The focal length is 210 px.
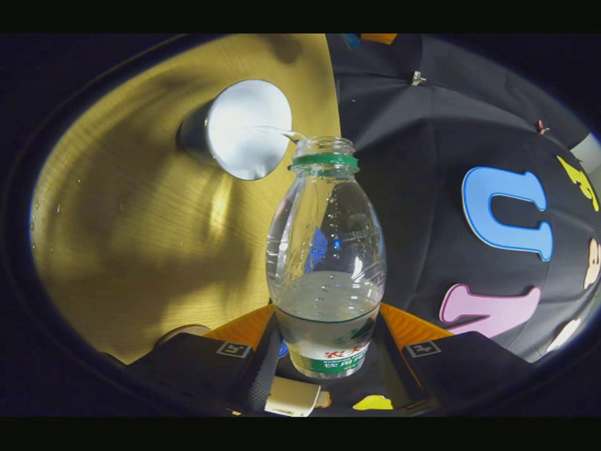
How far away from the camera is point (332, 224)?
0.085 metres

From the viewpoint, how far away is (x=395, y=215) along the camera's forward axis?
17.71 inches

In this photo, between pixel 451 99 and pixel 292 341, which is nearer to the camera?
pixel 292 341

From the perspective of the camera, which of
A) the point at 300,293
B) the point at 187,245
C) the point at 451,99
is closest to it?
the point at 300,293

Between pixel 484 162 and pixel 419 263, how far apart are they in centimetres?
34.5

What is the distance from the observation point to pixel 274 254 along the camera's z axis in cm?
9.6

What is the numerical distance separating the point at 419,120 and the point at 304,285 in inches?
19.92

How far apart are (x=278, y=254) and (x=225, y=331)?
61mm

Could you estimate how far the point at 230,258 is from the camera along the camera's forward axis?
0.572 ft

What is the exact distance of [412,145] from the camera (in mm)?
389

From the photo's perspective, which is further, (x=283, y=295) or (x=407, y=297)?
(x=407, y=297)

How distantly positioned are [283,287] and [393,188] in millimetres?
444

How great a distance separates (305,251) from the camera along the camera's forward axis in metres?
0.087

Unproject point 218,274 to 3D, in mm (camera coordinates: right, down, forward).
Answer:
(-74, 47, 161)

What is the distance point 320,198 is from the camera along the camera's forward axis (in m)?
0.089

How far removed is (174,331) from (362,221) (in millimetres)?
160

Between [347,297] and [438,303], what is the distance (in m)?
0.443

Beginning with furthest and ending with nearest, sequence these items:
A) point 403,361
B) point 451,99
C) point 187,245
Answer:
point 451,99 > point 187,245 > point 403,361

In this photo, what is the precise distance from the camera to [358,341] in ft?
0.300

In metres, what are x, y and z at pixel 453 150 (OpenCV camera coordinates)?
(0.355, -0.212, 0.340)

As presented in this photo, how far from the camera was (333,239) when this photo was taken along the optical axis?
84 millimetres

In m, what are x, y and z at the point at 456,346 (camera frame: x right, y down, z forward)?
(0.066, 0.061, 0.051)

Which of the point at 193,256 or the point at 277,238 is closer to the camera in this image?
the point at 277,238
